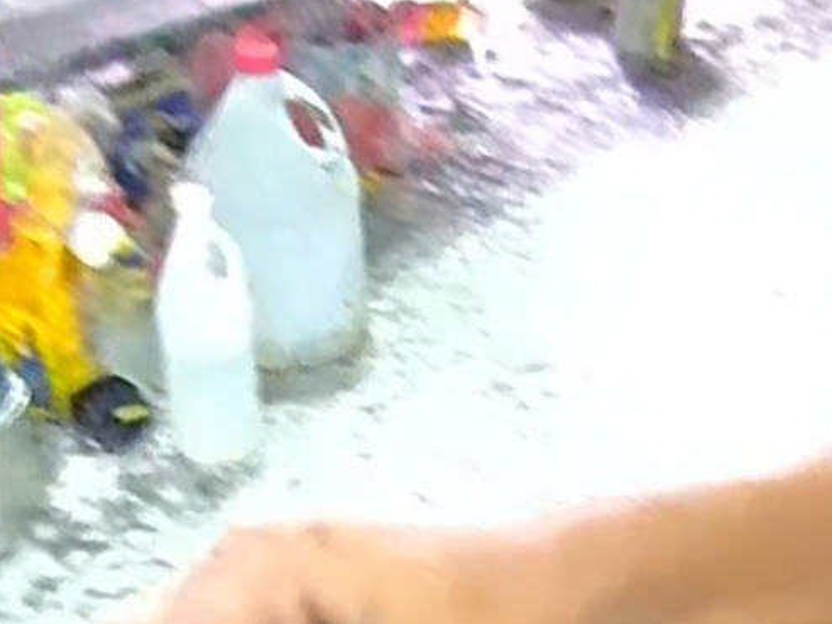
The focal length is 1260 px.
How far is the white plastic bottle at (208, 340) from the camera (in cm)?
116.5
